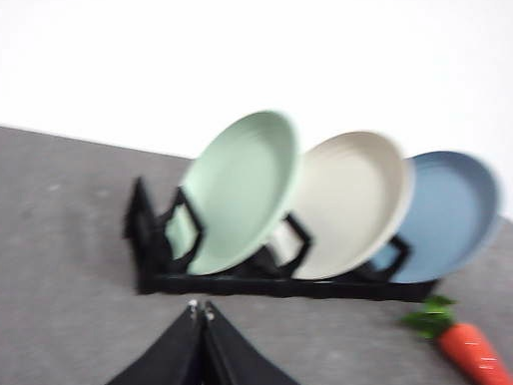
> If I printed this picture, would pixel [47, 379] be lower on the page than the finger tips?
Yes.
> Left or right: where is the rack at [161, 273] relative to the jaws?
Going by the photo, left.
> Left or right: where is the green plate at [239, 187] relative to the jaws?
Going by the photo, right.
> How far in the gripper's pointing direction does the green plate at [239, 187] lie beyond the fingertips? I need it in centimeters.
Looks like 39.6cm.
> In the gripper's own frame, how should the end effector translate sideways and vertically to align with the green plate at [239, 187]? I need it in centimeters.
It's 4.4cm right and 7.2cm down.
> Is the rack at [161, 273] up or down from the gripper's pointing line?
It's down.
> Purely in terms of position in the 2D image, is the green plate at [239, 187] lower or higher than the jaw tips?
In the 2D image, the green plate at [239, 187] appears higher than the jaw tips.
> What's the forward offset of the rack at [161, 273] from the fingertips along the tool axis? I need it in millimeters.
Roughly 313mm ahead of the tips.
